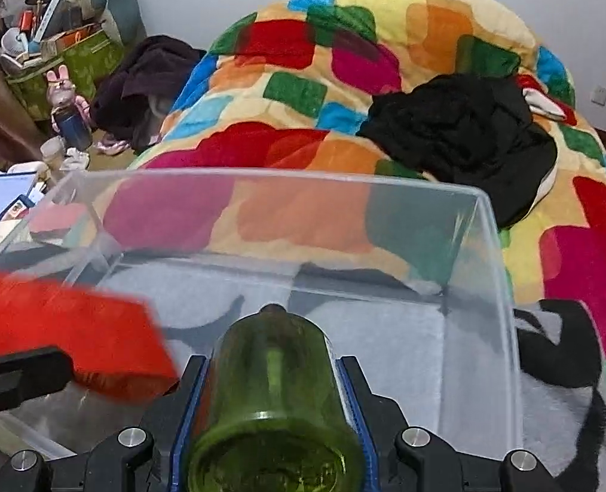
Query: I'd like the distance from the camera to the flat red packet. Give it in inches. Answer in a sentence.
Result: I'd estimate 4.9 inches.
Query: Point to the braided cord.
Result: No braided cord in view, so I can't say.
